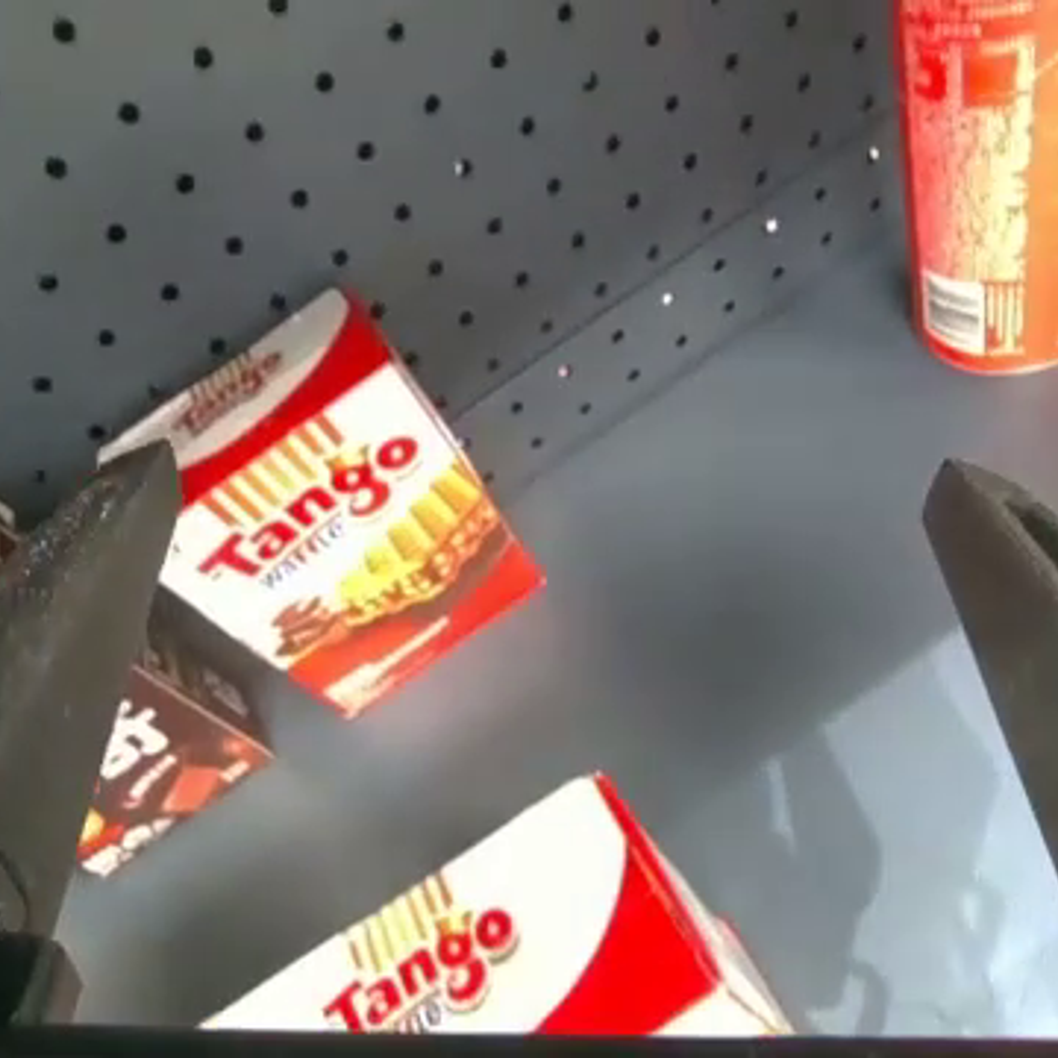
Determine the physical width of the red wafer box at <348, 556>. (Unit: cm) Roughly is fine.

10

